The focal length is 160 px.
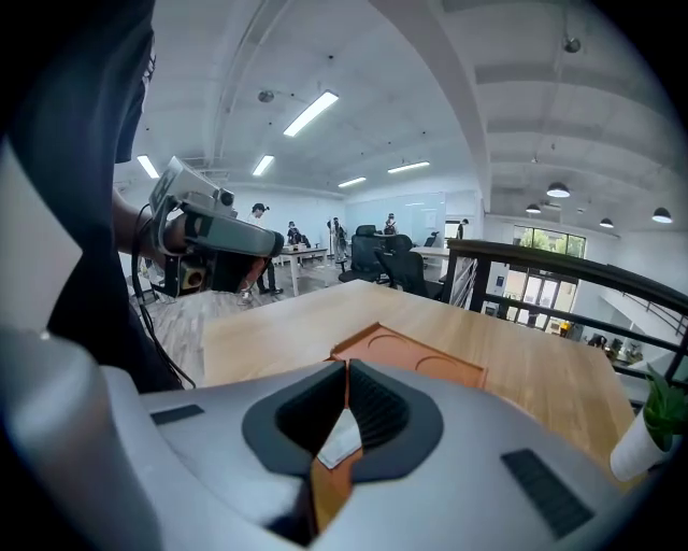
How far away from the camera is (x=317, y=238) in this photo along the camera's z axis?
5.76 metres

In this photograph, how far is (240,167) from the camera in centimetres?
367.4

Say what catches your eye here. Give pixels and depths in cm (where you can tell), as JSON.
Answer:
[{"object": "lid", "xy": [414, 356], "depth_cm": 27.1}, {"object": "bandage box", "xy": [342, 442]}]

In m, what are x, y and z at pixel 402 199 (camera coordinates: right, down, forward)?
(1.945, -2.754, 5.103)

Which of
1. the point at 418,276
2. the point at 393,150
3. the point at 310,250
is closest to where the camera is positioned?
the point at 418,276

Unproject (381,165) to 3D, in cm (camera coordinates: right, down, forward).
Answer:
(123.2, -402.5, 496.7)

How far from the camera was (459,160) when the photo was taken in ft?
11.77

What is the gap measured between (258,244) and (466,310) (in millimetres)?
726

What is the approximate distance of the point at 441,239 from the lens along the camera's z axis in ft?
15.30

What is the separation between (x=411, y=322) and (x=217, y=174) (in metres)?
5.53

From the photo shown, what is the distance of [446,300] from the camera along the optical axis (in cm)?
76.1

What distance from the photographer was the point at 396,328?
48.2cm

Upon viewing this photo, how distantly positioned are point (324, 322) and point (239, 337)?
0.902 feet

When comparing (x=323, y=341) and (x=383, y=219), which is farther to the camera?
(x=383, y=219)

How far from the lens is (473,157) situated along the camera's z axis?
5.221 feet

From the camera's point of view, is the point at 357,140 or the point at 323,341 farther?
the point at 357,140

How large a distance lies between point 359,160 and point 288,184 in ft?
8.29

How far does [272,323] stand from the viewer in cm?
52.1
